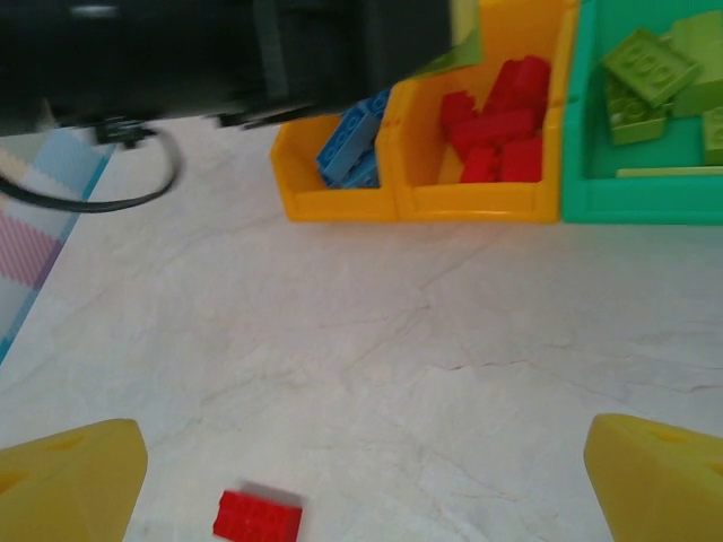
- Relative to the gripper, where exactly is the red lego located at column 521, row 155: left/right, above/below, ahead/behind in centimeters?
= 11.9 right / 0.6 up / 26.4 forward
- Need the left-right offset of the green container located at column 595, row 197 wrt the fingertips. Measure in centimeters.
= 14.9 right
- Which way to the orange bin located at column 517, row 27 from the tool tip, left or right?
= right
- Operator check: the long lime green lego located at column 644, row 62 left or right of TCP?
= right
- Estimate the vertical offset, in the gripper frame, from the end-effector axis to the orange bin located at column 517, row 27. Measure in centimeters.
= 9.3 up
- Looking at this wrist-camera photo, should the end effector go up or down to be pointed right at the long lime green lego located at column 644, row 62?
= up
